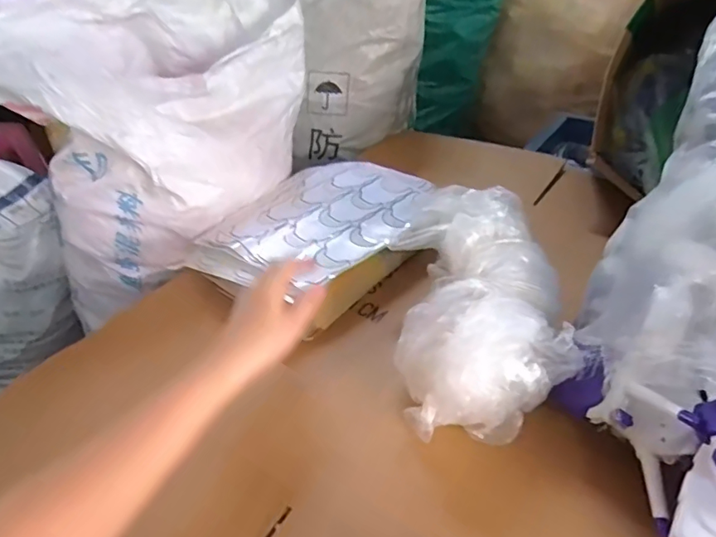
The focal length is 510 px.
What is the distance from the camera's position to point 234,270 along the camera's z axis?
638 millimetres

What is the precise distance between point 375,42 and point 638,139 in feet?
1.533

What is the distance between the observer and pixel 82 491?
1.035 feet

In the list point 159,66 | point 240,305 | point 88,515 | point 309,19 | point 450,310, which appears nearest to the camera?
point 88,515

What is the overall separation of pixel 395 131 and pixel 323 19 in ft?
0.864

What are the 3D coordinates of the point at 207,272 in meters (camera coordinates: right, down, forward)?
(-0.193, 0.005, 0.633)

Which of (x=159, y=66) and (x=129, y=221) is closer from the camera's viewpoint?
(x=129, y=221)

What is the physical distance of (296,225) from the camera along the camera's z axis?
2.208 feet

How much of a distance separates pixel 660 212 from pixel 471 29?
2.819ft

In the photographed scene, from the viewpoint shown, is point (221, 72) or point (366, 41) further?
point (366, 41)

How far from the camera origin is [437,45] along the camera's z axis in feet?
3.760

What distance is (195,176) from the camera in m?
0.621

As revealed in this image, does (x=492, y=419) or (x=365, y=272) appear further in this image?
(x=365, y=272)

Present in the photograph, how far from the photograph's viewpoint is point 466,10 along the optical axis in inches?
45.94

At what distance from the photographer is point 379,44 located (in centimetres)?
94.9

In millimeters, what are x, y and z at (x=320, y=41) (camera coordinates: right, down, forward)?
(-71, -420, 931)

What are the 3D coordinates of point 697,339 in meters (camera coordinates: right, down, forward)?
(0.263, 0.055, 0.418)

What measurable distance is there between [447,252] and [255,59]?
37.3 cm

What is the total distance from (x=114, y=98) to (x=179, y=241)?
19.7 centimetres

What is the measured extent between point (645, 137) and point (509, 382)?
540mm

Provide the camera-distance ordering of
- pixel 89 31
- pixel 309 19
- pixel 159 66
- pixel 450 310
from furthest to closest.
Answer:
pixel 309 19
pixel 159 66
pixel 89 31
pixel 450 310

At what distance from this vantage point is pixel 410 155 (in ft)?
3.152

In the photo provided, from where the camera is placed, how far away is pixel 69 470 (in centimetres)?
31.8
